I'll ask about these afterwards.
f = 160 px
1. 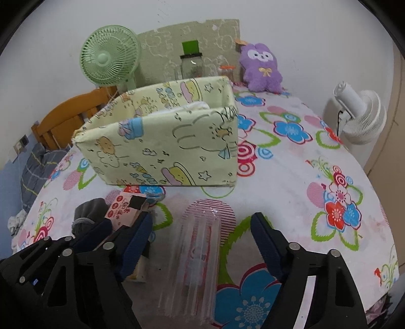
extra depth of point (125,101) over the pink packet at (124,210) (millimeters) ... 100
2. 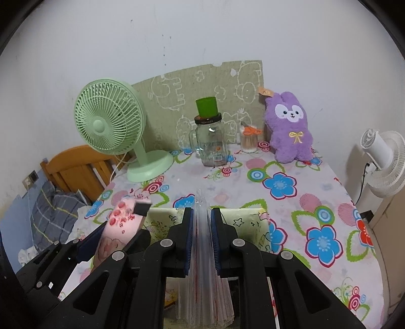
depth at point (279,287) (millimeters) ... 54
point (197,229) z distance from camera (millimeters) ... 120
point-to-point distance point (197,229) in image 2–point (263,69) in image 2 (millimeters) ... 490
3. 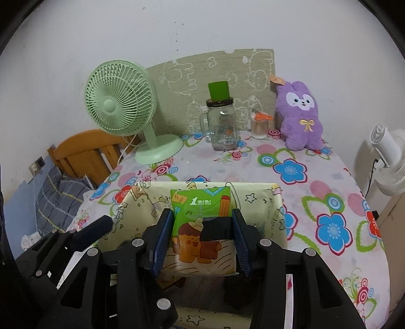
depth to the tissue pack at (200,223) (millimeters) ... 105
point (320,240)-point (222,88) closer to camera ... point (320,240)
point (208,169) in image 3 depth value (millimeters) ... 379
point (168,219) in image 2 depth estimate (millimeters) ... 206
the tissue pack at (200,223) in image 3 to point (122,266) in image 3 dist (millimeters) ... 61
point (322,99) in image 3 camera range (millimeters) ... 377
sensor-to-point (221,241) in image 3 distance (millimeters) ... 97
